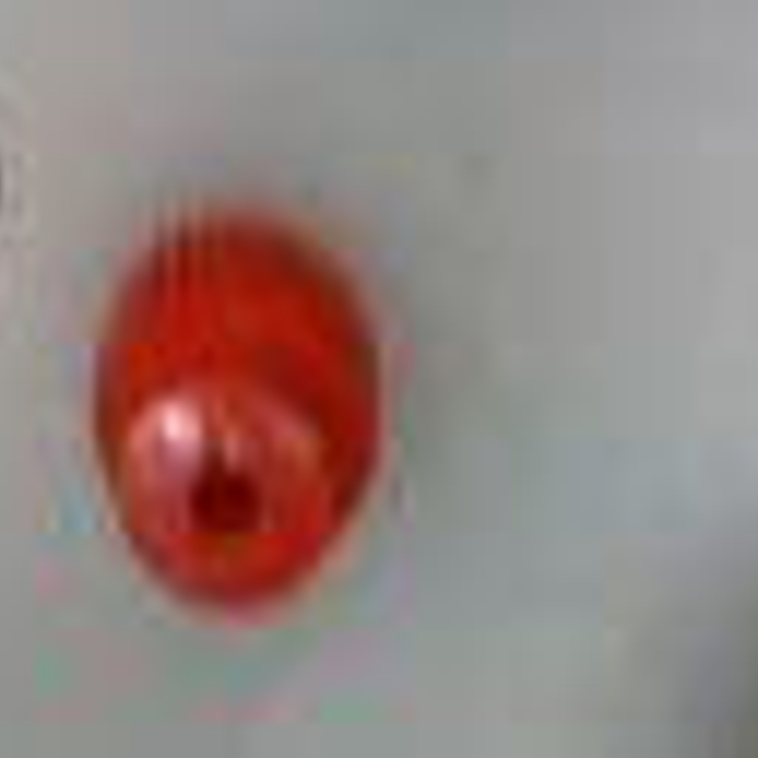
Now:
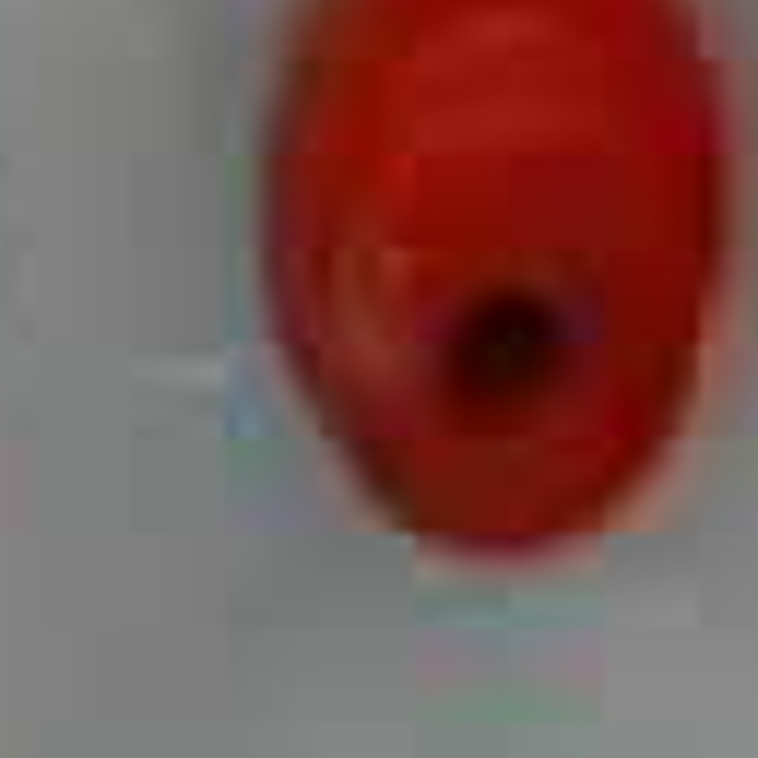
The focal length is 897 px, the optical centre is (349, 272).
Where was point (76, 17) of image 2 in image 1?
[179, 13]
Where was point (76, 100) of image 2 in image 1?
[176, 100]
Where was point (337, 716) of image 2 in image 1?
[432, 729]
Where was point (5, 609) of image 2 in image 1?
[84, 629]
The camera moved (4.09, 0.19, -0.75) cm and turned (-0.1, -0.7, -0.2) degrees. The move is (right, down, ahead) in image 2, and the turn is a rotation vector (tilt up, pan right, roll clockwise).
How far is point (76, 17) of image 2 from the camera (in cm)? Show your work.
In image 1: (179, 13)
Lens distortion: too large to triangulate
Estimated depth ~ 28.9 cm
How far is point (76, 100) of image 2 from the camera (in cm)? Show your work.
In image 1: (176, 100)
Lens distortion: too large to triangulate
Estimated depth ~ 29.9 cm
